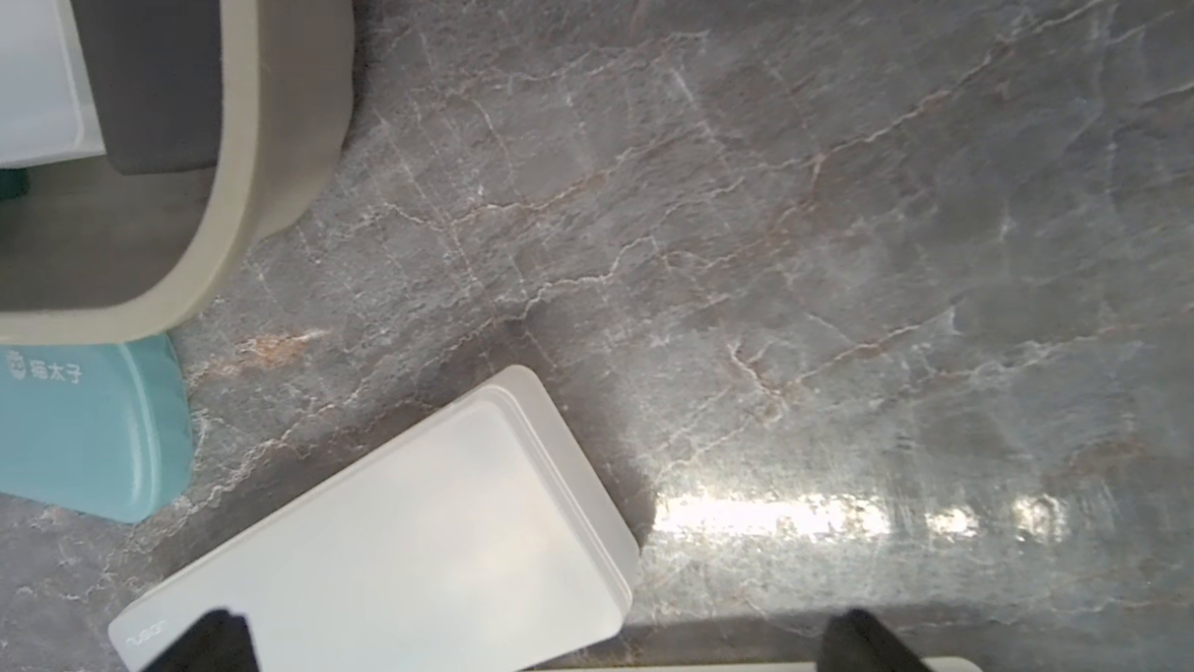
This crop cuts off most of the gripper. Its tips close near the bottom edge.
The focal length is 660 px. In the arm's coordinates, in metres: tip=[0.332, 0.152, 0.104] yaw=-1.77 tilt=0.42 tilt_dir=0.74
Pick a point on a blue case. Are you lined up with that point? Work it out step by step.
Blue case: at (60, 426)
Spot straight below the gripper: (646, 403)
Offset right in the image ≈ -0.205 m
Offset up in the image ≈ -0.032 m
Image right, in the arm's axes = (cos(yaw), sin(yaw)) = (cos(-1.77), sin(-1.77)) = (-0.198, -0.980)
Image up, in the arm's axes = (-sin(yaw), cos(yaw)) = (0.980, -0.198)
Move = offset right · image right + offset up · image up = -0.205 · (-0.198, -0.980) + (-0.032) · (0.980, -0.198) = (0.009, 0.207) m
Goal = tip + move = (0.332, 0.152) + (0.009, 0.207) = (0.341, 0.359) m
Length of the move = √(0.009² + 0.207²) = 0.207 m
Lined up (within 0.02 m)? 0.207 ≥ 0.02, so no
